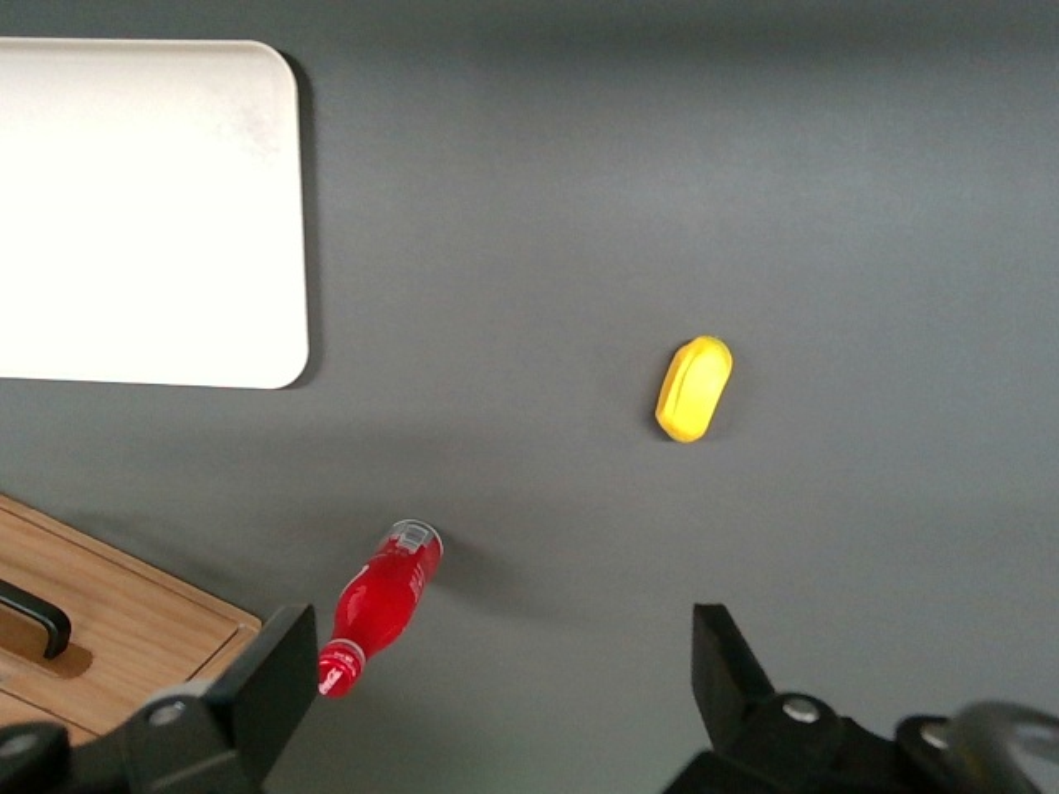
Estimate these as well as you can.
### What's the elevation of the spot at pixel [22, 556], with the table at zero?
~5.4 cm

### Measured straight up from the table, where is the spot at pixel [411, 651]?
~0.0 cm

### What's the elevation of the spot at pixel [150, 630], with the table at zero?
~7.0 cm

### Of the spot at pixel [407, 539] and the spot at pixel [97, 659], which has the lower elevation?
the spot at pixel [407, 539]

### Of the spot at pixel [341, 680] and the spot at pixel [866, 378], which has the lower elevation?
the spot at pixel [866, 378]

